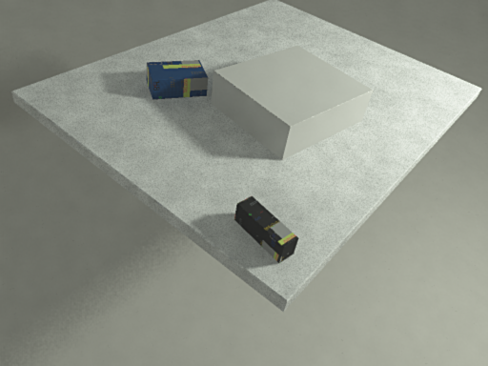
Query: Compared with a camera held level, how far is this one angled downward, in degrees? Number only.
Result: 43
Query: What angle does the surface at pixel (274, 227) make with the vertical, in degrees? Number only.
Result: 90
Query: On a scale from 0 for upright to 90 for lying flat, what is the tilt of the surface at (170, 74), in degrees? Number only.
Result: 88
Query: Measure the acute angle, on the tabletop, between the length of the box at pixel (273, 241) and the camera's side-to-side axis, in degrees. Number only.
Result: 49
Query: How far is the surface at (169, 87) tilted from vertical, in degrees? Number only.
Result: 0
